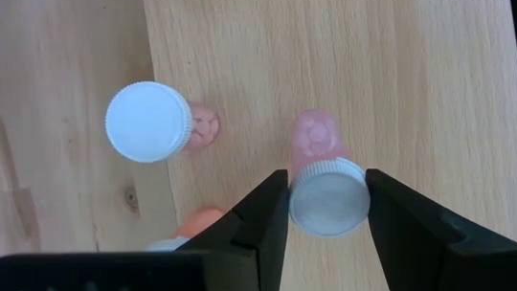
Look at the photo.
If a level laser beam moves upward across the image from its bottom, which of the pink bottle at (330, 195) or the white cap at (149, 125) does it cross first?
A. the pink bottle
B. the white cap
=> A
Should a rope on the white cap at (149, 125) be pulled leftwards to centre it in the frame?
A. no
B. yes
=> A
Mirror the photo across its vertical centre line. From the pink bottle at (330, 195), which way is the white cap at (149, 125) now, right or left?
A. right
B. left
=> A
